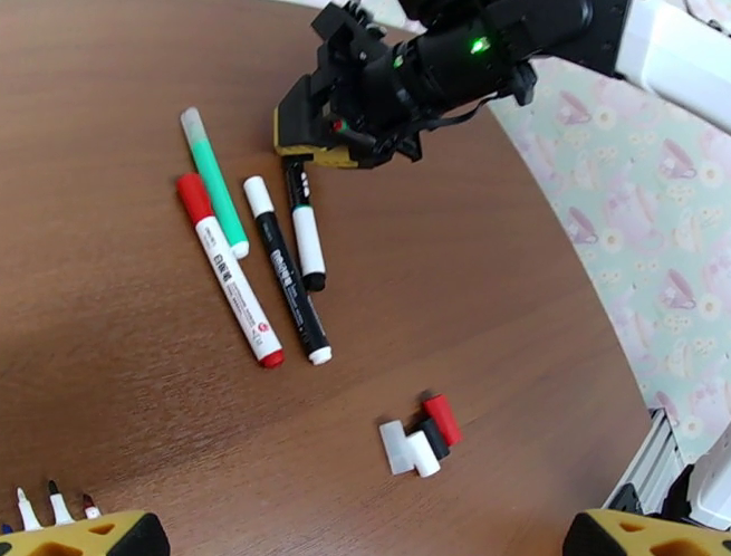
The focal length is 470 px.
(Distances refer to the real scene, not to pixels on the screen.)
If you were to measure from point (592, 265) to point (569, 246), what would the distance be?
9.3cm

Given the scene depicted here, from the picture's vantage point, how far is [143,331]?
25.4cm

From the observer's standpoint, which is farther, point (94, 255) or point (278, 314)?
point (278, 314)

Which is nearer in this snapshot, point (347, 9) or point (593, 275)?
point (347, 9)

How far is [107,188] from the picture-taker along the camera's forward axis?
11.05 inches

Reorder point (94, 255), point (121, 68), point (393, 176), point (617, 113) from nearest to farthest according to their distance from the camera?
1. point (94, 255)
2. point (121, 68)
3. point (393, 176)
4. point (617, 113)

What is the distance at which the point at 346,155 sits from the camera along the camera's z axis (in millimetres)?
356

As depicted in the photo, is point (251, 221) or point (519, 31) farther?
point (251, 221)

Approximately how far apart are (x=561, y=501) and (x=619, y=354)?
0.28 meters

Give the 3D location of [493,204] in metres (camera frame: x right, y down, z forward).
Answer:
(0.152, -0.088, 0.545)

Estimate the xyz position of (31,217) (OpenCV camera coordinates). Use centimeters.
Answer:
(-21.3, -4.3, 24.0)

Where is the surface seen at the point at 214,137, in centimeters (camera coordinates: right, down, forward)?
(-12.1, -11.4, 35.4)

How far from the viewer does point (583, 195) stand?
68.1 centimetres

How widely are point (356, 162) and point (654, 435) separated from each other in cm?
55.0

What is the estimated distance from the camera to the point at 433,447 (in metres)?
0.32

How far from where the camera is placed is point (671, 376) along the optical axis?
59.6cm

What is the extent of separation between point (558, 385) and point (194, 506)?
376 mm

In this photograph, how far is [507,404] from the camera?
396mm

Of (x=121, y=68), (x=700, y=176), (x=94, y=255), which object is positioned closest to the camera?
(x=94, y=255)

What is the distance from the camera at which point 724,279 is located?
526mm

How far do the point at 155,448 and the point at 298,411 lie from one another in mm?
95

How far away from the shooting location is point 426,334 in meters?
0.38

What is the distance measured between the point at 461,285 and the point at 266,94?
25.8 cm
